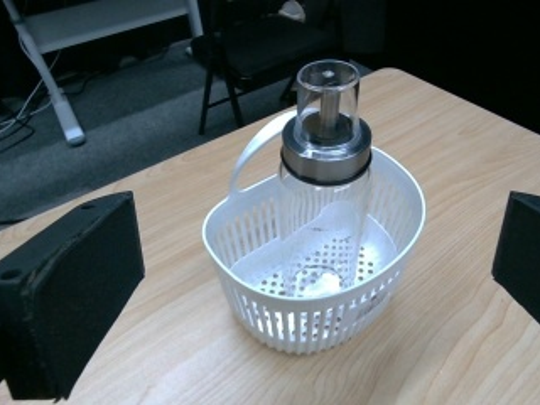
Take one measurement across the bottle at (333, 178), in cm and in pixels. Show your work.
Actual size ~ 5.3 cm
Endpoints: (279, 178), (370, 178)
Size in pixels = 370 - 279 = 91 px
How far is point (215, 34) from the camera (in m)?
1.002
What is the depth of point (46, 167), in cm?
142.5
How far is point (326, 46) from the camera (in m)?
1.142
